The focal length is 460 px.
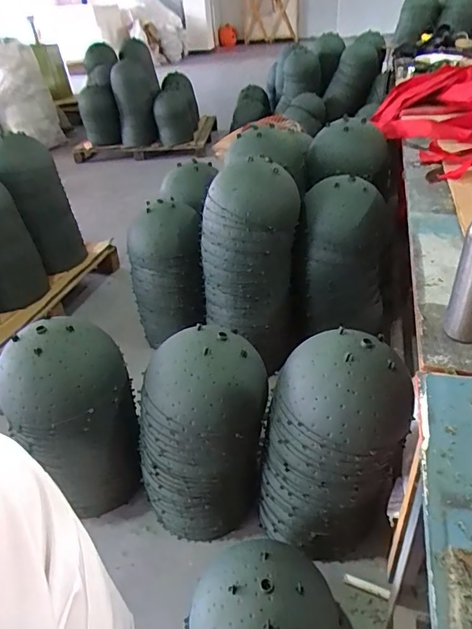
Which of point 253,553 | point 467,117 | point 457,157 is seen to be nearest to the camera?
point 253,553

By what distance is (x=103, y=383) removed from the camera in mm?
1130

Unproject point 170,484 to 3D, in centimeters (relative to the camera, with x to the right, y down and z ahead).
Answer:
(-16.4, 42.8, 115.1)

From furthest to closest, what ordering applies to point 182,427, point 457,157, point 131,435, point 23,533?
point 457,157
point 131,435
point 182,427
point 23,533

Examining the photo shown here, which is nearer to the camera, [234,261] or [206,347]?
[206,347]

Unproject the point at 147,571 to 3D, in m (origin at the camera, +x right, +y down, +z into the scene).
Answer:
(-0.231, 0.671, 1.196)

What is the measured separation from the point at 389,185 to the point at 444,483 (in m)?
1.413

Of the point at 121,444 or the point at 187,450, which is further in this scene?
the point at 121,444

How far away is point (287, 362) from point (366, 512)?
1.379ft

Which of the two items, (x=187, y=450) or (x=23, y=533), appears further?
(x=187, y=450)

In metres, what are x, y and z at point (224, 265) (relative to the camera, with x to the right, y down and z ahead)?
(-0.040, -0.166, 1.550)

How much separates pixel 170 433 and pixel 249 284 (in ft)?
2.137

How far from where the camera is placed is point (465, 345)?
0.707 meters

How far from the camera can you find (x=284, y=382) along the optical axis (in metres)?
1.041

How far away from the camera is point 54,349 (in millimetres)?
1091

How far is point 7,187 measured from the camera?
7.559ft

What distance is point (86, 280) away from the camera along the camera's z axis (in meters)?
2.618

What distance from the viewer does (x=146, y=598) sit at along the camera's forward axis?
1132 mm

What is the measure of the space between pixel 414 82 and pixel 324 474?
1798mm

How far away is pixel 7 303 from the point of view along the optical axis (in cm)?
218.0

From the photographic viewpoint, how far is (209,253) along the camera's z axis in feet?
5.150

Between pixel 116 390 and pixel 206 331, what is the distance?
0.281 metres

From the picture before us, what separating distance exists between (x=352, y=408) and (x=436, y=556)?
472mm
